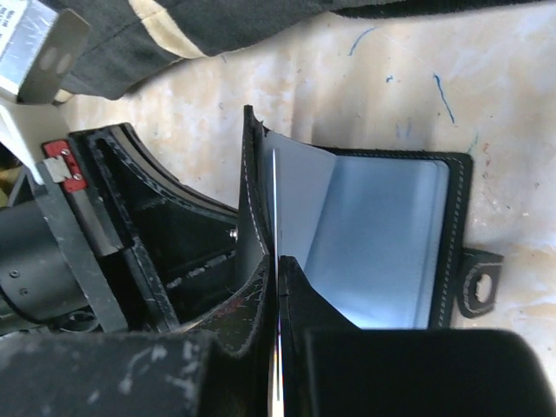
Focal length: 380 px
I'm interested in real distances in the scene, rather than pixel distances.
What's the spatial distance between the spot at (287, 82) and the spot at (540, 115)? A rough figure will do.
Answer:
5 inches.
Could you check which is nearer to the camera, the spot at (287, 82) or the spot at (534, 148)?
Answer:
The spot at (534, 148).
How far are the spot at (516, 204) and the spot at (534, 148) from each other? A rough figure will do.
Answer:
1 inch.
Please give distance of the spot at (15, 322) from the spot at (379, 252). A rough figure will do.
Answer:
7 inches.
